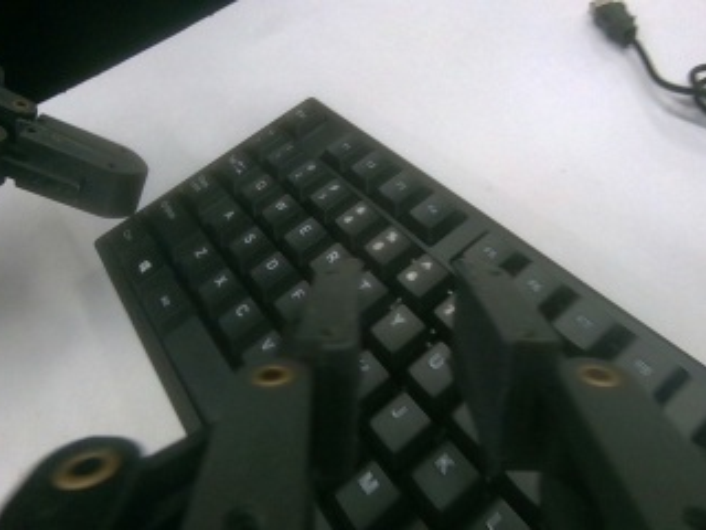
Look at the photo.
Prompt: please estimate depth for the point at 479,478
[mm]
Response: The camera is 123 mm from the point at 479,478.

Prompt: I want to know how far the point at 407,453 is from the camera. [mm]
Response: Somewhere near 132 mm.

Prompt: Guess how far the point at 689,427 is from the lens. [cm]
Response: 12.0 cm.

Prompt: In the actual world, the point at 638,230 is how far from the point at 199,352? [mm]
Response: approx 170 mm

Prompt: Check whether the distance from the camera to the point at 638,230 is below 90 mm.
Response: no

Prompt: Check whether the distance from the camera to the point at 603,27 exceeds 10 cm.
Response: yes

